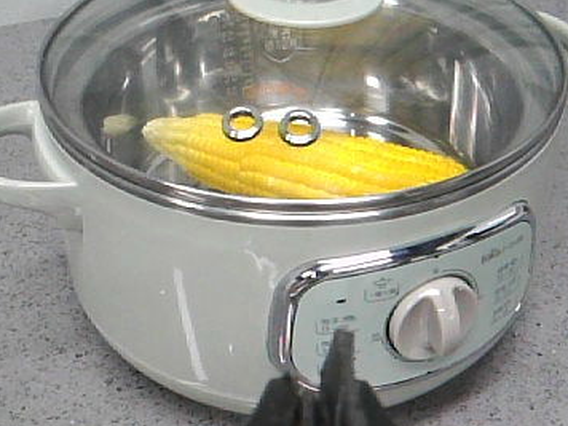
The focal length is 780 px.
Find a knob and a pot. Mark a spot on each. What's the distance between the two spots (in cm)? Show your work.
Knob: at (433, 316), depth ≈ 30.0 cm
Pot: at (220, 291), depth ≈ 29.9 cm
Offset across the image ≈ 8.2 cm
Depth offset = 30.0 − 29.9 = 0.1 cm
Distance = √(offset across the image² + depth offset²) = √(8.2² + 0.1²) = 8.2 cm
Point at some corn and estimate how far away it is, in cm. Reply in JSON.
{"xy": [342, 165], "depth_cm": 37.0}
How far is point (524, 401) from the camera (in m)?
0.385
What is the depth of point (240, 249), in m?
0.284
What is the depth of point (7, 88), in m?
0.602
